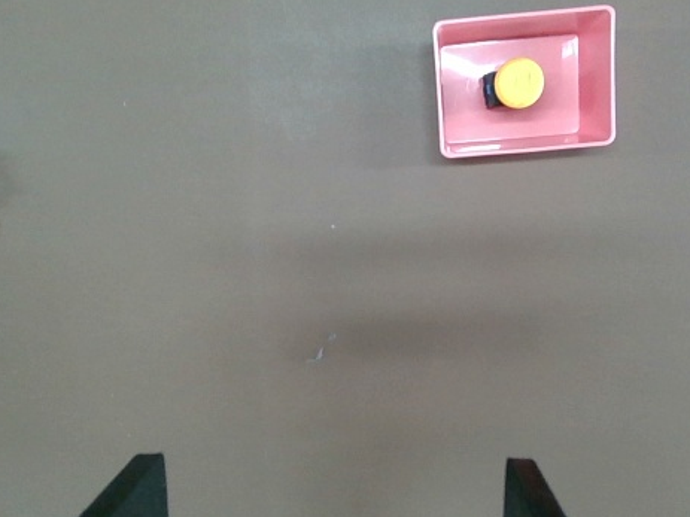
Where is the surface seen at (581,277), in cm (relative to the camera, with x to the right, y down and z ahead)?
(23.5, 1.9, 55.8)

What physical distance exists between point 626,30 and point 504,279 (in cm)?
25.5

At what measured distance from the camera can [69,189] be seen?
0.588m

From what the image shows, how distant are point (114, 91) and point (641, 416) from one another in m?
0.622

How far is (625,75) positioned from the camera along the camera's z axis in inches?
20.38

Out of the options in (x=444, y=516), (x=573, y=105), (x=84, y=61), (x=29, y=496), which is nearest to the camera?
(x=573, y=105)

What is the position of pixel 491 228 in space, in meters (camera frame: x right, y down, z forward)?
(0.143, -0.029, 0.557)

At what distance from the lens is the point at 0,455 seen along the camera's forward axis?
2.151ft

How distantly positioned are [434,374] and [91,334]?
1.182 feet

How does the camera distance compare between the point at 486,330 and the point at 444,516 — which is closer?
the point at 486,330

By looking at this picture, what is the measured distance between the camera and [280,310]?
0.593 metres

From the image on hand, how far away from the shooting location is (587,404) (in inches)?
22.95

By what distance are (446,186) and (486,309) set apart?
129mm

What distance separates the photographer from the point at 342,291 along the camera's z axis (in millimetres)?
583

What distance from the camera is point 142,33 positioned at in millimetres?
551

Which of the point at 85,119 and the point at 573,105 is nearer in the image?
the point at 573,105

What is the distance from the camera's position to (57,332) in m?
0.620

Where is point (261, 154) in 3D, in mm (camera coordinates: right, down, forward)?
(-80, -101, 563)

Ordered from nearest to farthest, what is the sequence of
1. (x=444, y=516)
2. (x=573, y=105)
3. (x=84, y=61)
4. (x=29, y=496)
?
(x=573, y=105)
(x=84, y=61)
(x=444, y=516)
(x=29, y=496)

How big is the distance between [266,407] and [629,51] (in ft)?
1.642

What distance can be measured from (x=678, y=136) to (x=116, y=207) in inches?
21.59

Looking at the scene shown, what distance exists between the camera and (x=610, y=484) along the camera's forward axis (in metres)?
0.598

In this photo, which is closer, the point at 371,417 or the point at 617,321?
the point at 617,321
